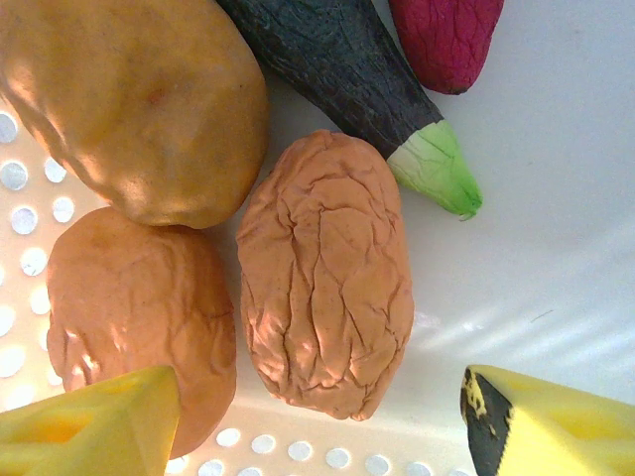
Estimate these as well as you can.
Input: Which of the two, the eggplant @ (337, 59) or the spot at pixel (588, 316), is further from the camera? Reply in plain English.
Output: I think the spot at pixel (588, 316).
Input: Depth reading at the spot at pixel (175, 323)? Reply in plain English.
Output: It's 12.0 cm away.
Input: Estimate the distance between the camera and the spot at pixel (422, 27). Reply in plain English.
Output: About 9.8 cm.
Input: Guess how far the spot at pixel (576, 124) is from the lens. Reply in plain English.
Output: About 11.6 cm.
